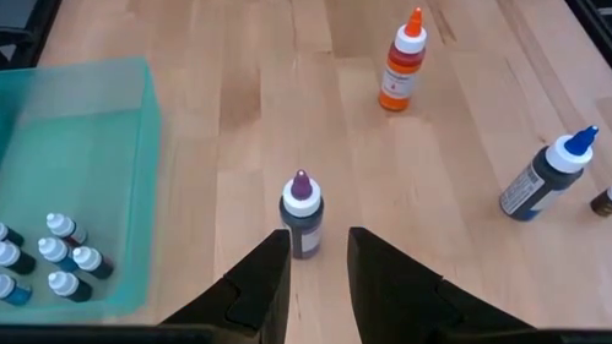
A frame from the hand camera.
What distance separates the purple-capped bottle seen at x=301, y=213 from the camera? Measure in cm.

Judging by eye, the purple-capped bottle seen at x=301, y=213 is 28.9 cm from the camera.

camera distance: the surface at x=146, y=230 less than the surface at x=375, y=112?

yes

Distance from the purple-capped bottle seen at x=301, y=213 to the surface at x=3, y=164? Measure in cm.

The surface at x=3, y=164 and the purple-capped bottle seen at x=301, y=213 are 34.7 cm apart.

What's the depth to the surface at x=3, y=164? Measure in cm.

Looking through the camera, the surface at x=3, y=164 is about 40.8 cm away.

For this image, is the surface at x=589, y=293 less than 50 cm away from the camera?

yes

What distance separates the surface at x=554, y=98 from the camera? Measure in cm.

The range from the camera to the surface at x=554, y=98 is 46.7 cm.

